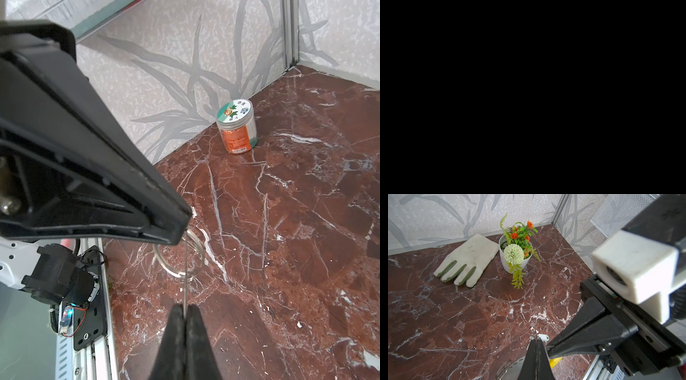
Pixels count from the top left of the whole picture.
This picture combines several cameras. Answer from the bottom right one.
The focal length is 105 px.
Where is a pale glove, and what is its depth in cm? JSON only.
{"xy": [468, 258], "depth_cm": 42.6}
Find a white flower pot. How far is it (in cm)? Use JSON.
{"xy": [515, 258], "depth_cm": 32.5}
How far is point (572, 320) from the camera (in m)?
0.120
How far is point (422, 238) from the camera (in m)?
0.410
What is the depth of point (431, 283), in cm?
36.0
